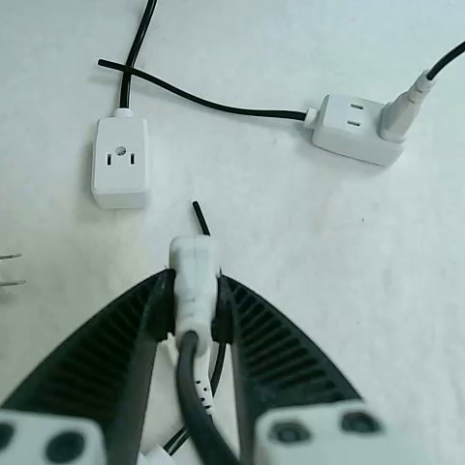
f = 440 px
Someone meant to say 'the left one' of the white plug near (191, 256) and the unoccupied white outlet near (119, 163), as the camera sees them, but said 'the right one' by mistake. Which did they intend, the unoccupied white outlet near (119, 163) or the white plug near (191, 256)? The unoccupied white outlet
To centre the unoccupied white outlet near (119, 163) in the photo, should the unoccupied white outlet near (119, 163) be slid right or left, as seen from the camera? Right
